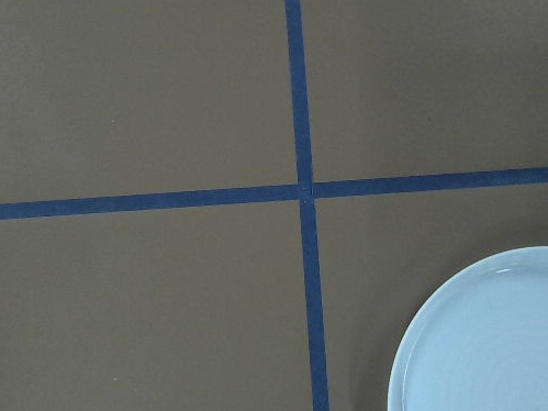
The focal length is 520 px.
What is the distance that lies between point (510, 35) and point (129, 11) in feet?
0.806

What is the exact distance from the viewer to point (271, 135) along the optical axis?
0.333 metres

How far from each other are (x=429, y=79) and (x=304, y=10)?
9.2 centimetres

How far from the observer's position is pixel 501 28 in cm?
34.4

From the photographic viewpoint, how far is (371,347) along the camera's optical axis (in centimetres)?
32.1

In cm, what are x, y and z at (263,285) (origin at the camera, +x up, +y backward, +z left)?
(-5.0, -32.3, 0.7)

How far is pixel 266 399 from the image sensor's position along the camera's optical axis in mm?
315

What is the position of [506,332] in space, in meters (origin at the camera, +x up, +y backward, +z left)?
(-0.078, -0.321, -0.143)

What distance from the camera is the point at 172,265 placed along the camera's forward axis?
1.061 ft

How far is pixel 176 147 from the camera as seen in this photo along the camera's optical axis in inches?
13.04

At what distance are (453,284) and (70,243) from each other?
240 millimetres

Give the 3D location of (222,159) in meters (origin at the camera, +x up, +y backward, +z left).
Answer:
(0.029, -0.331, 0.033)

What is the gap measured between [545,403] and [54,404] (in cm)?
30.3

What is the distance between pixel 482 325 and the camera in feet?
1.053

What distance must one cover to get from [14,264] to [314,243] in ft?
0.627

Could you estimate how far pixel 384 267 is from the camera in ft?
1.071

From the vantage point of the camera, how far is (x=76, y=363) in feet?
1.034

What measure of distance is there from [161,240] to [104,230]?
0.122 feet
